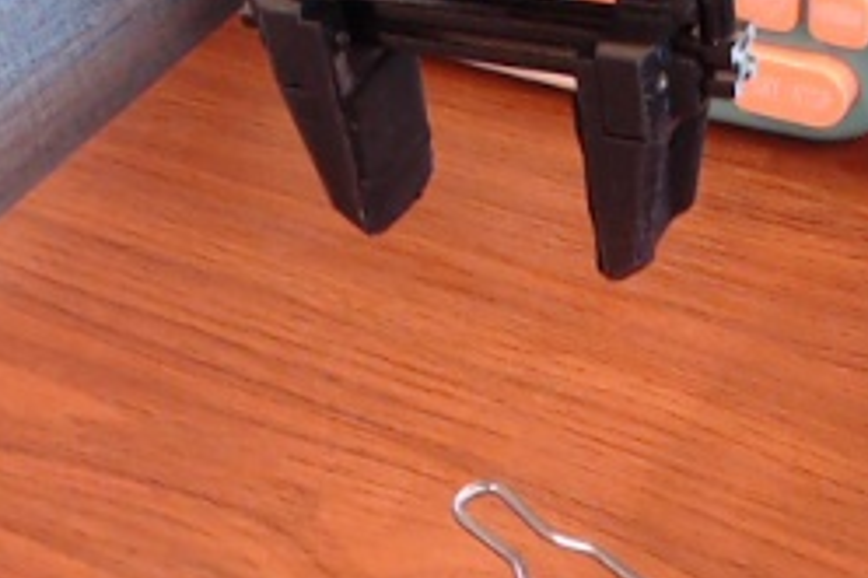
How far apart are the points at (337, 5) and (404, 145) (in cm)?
3.9
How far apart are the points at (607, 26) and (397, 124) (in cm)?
6.1
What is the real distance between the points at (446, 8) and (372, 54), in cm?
2.5
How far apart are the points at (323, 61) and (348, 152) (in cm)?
2.0
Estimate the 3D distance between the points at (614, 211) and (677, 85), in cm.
2.7
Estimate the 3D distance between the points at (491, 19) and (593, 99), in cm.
2.6
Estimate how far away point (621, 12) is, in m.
0.366
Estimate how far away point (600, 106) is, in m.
0.371
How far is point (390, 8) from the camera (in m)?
0.388
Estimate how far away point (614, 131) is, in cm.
37.3
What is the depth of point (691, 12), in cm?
37.1
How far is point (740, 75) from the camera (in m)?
0.371
